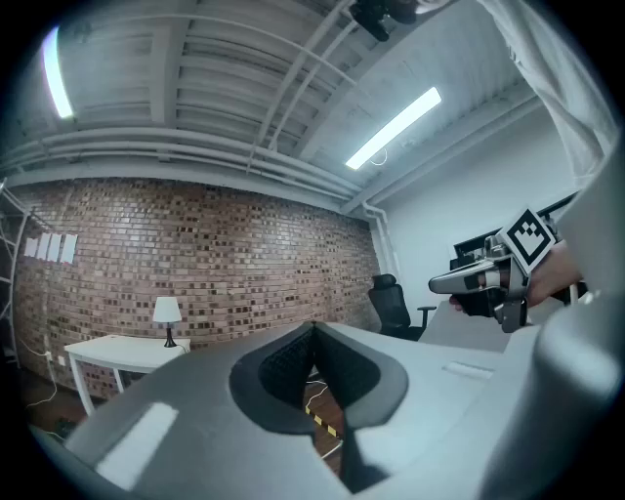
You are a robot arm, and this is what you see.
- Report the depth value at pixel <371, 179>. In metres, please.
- Pixel <371, 179> sits about 2.639 m away.
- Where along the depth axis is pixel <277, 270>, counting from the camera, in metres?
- The depth is 1.631 m.
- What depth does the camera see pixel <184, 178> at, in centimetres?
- The depth is 128.3 cm.
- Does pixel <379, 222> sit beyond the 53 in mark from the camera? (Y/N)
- Y
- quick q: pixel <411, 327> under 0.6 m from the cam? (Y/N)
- N
